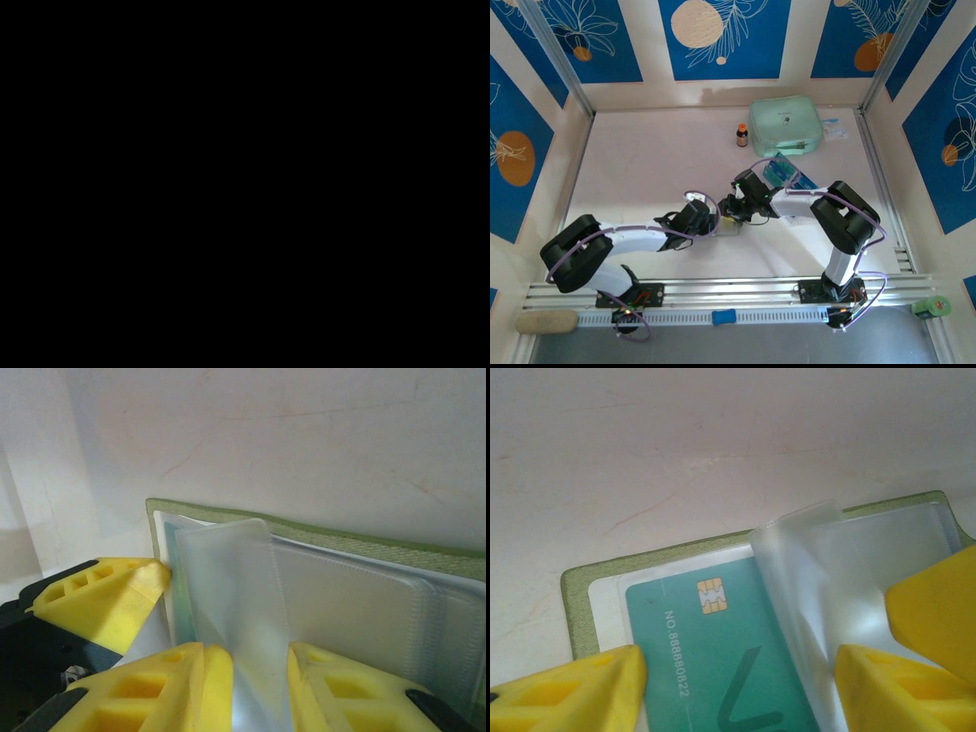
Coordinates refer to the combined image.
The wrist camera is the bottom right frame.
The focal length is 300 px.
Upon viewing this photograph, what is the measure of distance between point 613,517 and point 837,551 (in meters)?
0.09

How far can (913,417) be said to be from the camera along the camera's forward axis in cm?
14.5

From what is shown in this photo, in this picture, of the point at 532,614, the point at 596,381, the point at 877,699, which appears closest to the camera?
the point at 877,699

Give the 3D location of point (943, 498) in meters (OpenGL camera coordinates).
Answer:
(0.098, 0.024, -0.138)

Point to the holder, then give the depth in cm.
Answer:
(577, 603), 9.8 cm

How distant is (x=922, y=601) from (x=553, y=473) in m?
0.12

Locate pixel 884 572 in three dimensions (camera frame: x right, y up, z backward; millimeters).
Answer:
(61, -9, -121)

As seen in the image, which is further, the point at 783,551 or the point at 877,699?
the point at 783,551

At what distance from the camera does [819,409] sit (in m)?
0.14

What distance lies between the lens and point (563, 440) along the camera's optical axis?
10.9 cm

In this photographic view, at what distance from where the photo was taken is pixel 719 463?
0.391 ft

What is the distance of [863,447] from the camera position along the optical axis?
0.442ft

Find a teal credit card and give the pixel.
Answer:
[710, 644]

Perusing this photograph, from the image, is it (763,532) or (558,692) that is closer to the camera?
(558,692)

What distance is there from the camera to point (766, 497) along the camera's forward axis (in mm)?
120

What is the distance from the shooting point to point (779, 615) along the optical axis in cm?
10.9

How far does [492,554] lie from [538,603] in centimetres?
2.2

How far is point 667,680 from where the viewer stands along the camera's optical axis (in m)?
0.10

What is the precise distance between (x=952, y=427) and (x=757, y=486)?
0.11 meters
